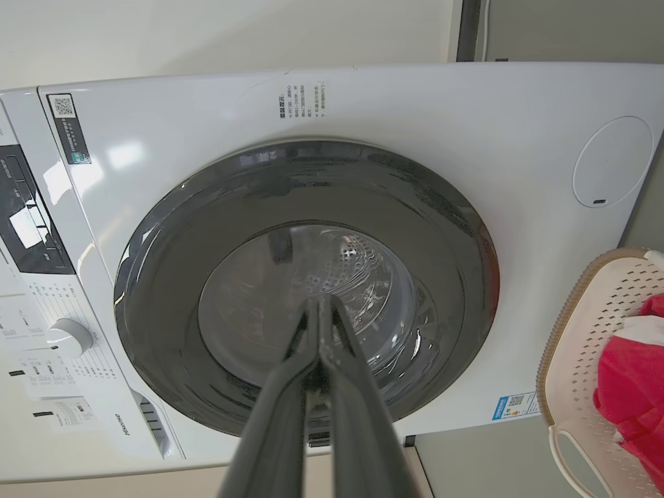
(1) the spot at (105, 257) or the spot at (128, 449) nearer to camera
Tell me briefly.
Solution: Going with the spot at (105, 257).
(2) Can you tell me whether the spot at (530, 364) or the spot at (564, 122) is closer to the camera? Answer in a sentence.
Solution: The spot at (564, 122) sits closer.
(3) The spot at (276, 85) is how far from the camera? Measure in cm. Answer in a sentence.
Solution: That's 32.8 centimetres.
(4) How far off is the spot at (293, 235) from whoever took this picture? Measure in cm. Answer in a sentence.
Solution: The depth is 43.5 centimetres.
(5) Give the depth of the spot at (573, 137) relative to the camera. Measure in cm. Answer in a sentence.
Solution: It's about 38.5 centimetres away.
